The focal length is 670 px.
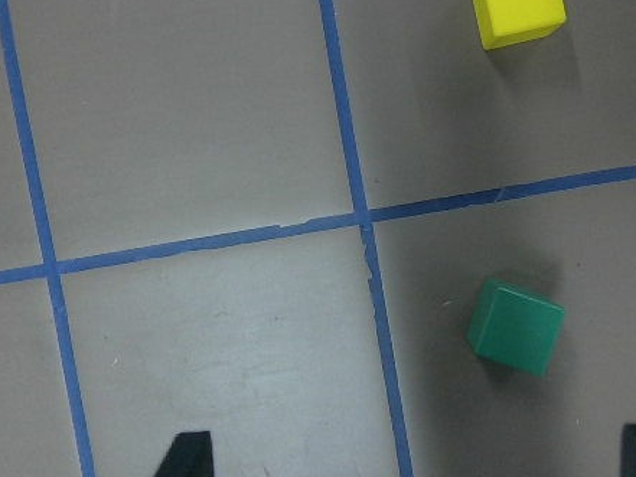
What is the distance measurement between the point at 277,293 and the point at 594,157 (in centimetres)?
25.7

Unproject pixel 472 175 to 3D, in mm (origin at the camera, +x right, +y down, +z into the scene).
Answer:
(115, -47, 490)

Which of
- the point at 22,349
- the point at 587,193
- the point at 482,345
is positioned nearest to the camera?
the point at 482,345

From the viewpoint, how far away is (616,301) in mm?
491

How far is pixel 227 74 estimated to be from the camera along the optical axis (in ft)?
1.63

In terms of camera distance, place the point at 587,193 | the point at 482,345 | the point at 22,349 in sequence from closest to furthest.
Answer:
the point at 482,345, the point at 587,193, the point at 22,349

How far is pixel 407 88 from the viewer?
48.8 cm

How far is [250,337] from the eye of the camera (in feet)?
1.69

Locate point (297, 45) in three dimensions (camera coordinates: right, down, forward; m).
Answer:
(-0.015, -0.143, 0.491)

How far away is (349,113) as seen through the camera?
49.3 centimetres

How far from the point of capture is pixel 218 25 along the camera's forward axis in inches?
19.45

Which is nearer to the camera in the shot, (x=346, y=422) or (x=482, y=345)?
(x=482, y=345)

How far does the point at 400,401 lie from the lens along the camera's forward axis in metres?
0.51

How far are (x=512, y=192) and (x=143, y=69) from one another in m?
0.29

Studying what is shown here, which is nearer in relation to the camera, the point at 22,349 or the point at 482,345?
the point at 482,345

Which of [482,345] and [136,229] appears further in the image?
[136,229]

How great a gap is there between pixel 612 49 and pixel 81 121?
39.8cm

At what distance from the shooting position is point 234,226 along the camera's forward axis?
1.666ft

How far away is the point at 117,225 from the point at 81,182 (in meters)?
0.04

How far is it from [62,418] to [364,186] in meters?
0.29

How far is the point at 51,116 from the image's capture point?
20.09 inches

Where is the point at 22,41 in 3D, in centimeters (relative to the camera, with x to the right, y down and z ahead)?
(-22.0, -14.8, 50.6)

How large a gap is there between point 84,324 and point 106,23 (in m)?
0.23
